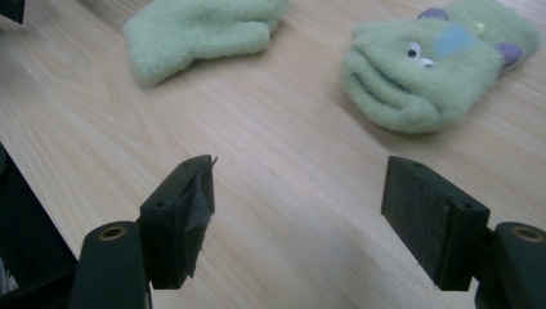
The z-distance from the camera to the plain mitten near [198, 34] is 18.1 centimeters.
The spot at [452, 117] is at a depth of 14.0 centimeters.
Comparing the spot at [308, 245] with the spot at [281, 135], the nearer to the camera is the spot at [308, 245].
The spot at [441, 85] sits 14.0 centimeters from the camera.
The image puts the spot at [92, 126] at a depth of 17.2 centimeters.
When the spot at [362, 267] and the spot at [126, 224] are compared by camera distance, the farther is the spot at [362, 267].
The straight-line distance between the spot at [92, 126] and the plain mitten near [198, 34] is 8.9 centimeters.
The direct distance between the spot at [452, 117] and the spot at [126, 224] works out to 14.9 centimeters.
